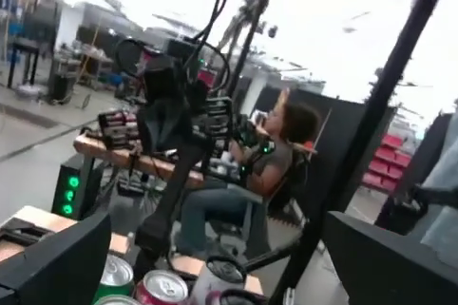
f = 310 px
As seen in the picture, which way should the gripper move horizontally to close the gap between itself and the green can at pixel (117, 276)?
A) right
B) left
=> B
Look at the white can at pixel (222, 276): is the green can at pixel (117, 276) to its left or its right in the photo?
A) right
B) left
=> B
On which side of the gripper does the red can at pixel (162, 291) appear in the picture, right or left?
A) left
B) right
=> A
